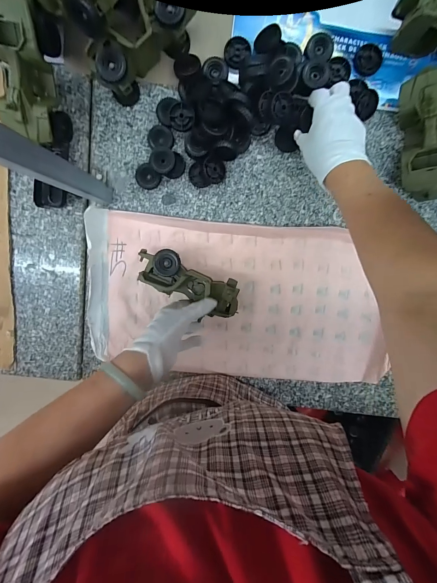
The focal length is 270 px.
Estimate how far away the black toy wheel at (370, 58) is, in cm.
45.6
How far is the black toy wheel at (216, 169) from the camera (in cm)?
47.6
